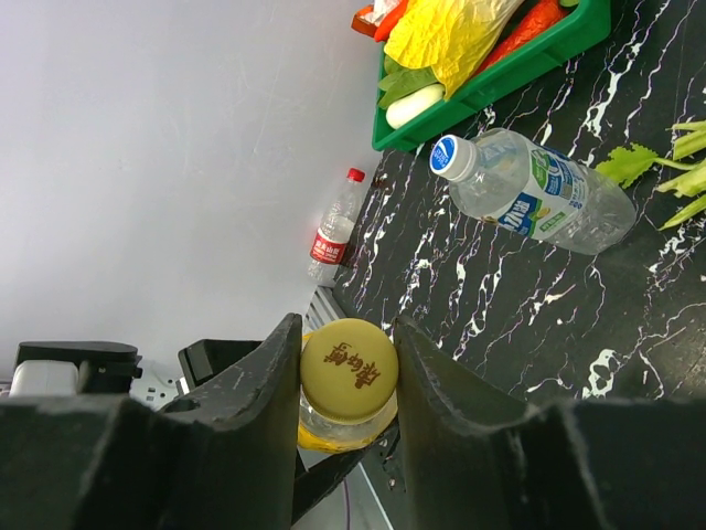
After the red cap located at (356, 176) and the bottle located at (511, 182) trade places, the red cap located at (356, 176) ends up on which side of where it started in the image, right or left?

Right.

If this photo were flipped left-to-right, on which side would the bottle located at (511, 182) appear, right or left?

Left.

If the camera may only move in a straight line, which of the bottle located at (511, 182) or the yellow cap located at (349, 358) is the shorter trip to bump?

The yellow cap.

Moving at the same steady speed straight from the camera, which could the gripper reach first, the red cap located at (356, 176) or the yellow cap located at (349, 358)?

The yellow cap.

If the lens is focused on the bottle located at (511, 182), should I tell the photographer to turn the focus farther or nearer to sharpen the red cap located at (356, 176)?

Farther.

